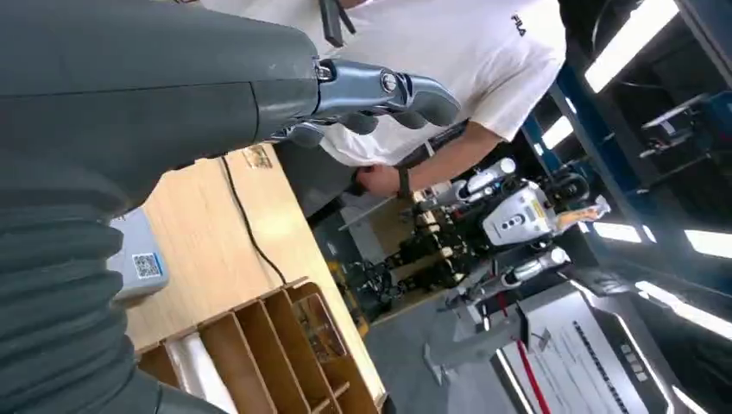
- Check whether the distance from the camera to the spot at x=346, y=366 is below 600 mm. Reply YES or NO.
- YES
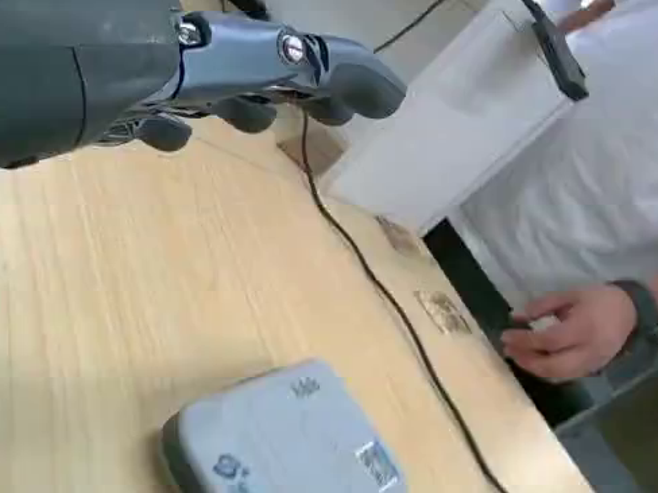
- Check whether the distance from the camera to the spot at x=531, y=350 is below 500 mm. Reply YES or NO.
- NO
